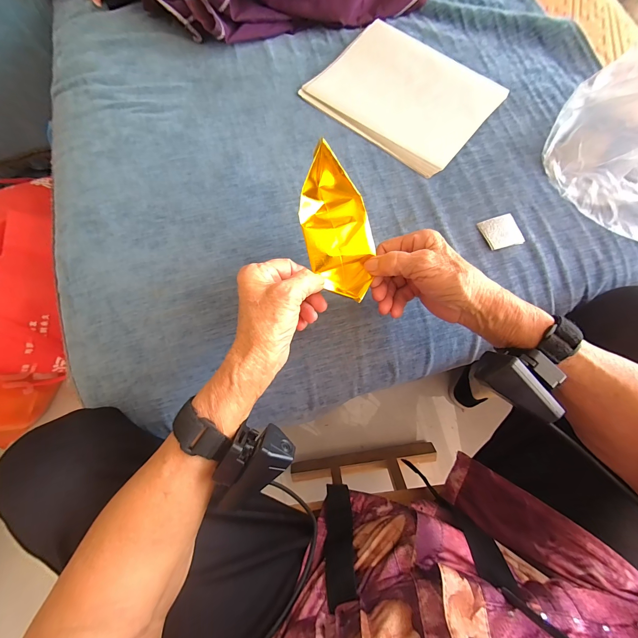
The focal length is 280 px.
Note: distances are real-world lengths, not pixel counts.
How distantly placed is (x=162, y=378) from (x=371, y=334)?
248 millimetres

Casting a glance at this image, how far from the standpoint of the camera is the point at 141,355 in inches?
12.95

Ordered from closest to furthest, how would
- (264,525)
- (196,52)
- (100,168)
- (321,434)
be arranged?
(264,525) < (100,168) < (196,52) < (321,434)

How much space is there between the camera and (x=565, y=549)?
27.1 centimetres

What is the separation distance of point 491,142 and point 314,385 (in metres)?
0.425

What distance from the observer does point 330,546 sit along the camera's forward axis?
31.4 cm

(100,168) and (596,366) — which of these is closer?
(596,366)

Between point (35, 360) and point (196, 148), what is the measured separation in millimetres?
526

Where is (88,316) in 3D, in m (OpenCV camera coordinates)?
(-0.290, -0.003, 0.350)

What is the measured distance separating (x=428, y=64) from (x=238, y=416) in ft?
1.879

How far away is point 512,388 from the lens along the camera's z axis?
232mm

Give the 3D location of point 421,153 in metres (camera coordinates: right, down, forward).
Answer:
(0.144, -0.231, 0.390)

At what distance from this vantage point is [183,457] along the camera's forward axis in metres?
0.215

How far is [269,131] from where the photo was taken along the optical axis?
0.421 meters

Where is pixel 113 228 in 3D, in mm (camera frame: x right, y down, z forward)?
(-276, -122, 375)

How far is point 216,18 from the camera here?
419 millimetres

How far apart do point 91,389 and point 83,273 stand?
0.150 meters

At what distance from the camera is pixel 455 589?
0.606 feet

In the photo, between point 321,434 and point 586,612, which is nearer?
point 586,612

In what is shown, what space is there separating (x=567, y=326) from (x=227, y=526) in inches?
14.36

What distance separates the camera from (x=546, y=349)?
9.25 inches

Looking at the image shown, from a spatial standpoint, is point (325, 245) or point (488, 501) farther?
point (488, 501)

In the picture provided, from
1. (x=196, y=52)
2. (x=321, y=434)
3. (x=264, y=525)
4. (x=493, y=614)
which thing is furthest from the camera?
(x=321, y=434)
